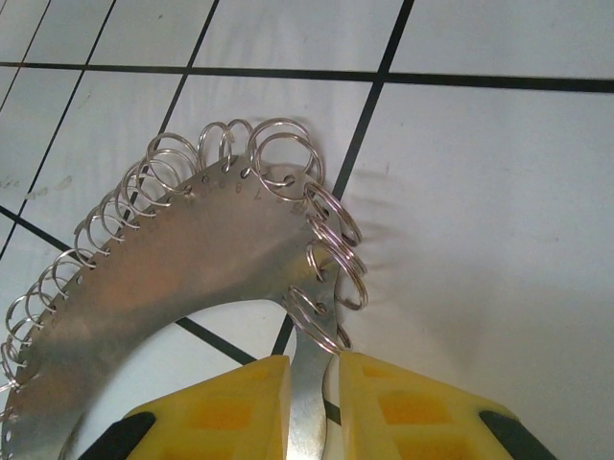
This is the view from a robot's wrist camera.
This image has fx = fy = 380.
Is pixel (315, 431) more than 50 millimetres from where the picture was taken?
Yep
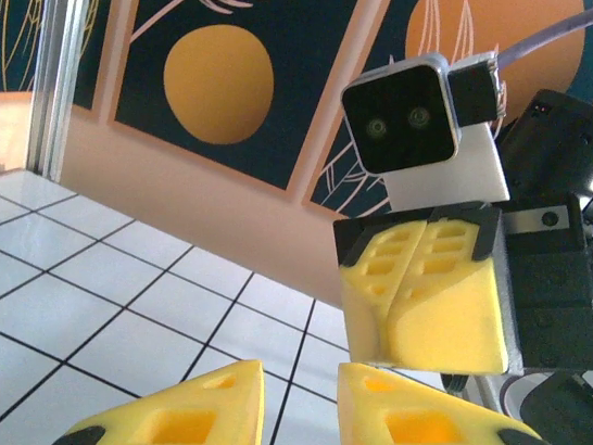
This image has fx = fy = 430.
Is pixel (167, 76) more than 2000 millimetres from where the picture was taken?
Nope
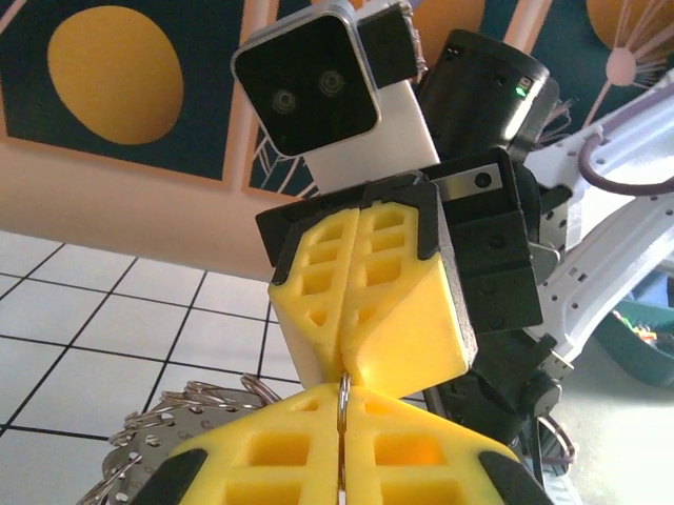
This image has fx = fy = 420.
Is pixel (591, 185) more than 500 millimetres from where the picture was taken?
Nope
